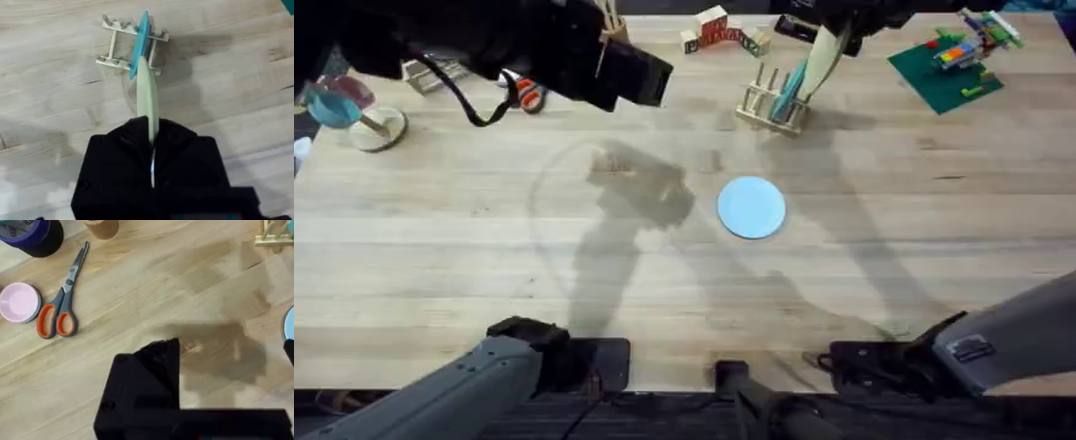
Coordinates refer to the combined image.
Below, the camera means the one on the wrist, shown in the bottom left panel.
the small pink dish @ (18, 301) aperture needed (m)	0.09
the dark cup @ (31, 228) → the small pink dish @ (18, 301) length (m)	0.15
